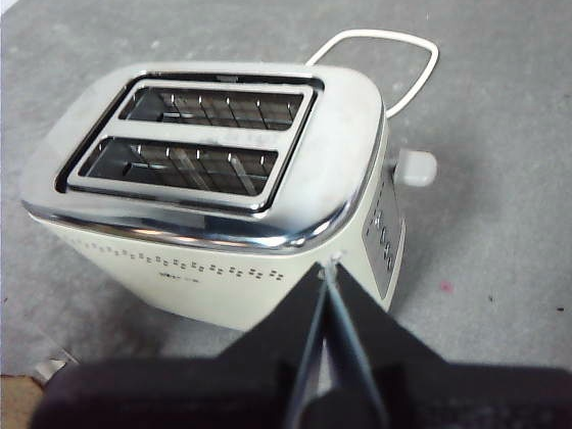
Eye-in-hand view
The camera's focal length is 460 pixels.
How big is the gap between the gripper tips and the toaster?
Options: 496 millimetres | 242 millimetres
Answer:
242 millimetres
